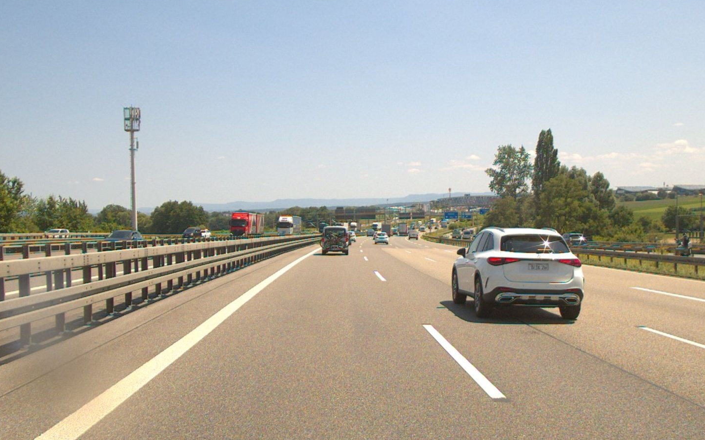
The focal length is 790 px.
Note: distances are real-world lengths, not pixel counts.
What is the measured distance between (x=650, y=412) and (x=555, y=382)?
1477mm

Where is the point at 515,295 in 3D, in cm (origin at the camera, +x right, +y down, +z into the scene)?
(259, 114, 1262)

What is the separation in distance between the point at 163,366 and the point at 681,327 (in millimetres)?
8947

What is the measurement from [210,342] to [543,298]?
5.36 meters

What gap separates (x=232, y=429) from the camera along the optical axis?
6.27 meters

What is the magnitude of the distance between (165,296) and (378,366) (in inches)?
399

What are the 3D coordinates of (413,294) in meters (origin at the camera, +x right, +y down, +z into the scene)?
(1.52, 1.78, 19.91)

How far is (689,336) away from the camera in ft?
40.7

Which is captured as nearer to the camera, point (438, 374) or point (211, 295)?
point (438, 374)

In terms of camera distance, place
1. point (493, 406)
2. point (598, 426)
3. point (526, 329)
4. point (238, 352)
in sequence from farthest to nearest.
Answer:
point (526, 329) → point (238, 352) → point (493, 406) → point (598, 426)

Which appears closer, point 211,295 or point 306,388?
point 306,388

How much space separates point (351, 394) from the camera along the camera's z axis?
7.52m

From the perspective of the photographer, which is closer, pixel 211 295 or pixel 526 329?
pixel 526 329

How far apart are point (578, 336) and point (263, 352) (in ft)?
16.7

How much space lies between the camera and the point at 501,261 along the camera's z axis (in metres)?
13.2

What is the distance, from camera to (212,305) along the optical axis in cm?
1663

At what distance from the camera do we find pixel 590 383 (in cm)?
839

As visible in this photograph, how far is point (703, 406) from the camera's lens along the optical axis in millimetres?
7310

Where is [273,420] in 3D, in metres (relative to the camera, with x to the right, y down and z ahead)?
(-0.64, 1.56, 6.43)

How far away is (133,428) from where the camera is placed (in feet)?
20.5

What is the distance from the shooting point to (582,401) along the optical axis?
24.2 feet

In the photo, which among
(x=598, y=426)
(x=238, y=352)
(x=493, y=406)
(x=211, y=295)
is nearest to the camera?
(x=598, y=426)

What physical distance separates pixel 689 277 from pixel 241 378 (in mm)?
25613
